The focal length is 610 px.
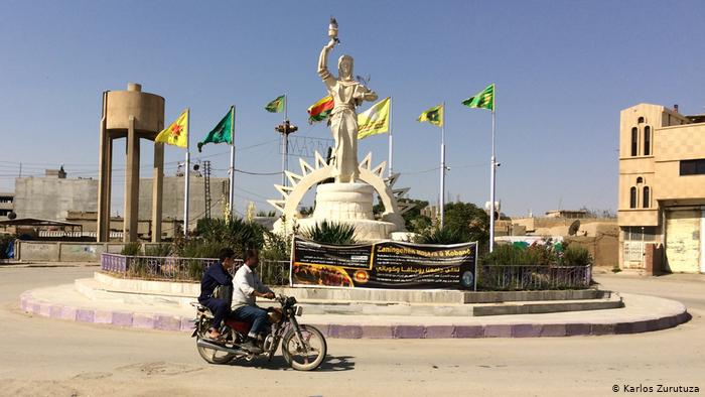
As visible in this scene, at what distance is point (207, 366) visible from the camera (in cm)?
775

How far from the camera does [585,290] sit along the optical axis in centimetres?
1473

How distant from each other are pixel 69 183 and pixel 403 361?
7450 cm

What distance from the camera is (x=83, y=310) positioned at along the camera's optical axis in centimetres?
1198

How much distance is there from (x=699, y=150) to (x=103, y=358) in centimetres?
3236

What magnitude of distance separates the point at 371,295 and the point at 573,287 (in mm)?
5539

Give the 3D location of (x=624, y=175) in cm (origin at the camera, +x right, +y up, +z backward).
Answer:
(1569, 131, -3519)

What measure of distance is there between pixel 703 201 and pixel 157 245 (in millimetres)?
28253

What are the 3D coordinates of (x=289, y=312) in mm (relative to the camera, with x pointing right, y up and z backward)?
(-780, -1417, -7570)

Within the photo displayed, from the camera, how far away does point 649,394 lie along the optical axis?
6727 mm

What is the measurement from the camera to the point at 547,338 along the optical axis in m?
11.1

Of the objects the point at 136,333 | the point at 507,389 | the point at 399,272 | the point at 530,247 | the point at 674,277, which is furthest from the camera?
the point at 674,277

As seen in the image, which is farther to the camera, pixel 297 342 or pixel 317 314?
pixel 317 314

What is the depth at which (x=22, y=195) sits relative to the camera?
73.8m

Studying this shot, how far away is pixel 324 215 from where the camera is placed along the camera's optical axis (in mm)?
19984

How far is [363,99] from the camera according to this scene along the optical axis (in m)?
20.8

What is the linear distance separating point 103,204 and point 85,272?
36.5 ft

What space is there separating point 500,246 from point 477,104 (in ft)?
36.0

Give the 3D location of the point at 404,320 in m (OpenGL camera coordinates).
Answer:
(0.98, -2.32, -11.58)

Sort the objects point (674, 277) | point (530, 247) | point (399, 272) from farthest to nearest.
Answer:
point (674, 277) > point (530, 247) > point (399, 272)

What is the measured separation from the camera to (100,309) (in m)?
12.0

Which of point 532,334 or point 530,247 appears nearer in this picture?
point 532,334
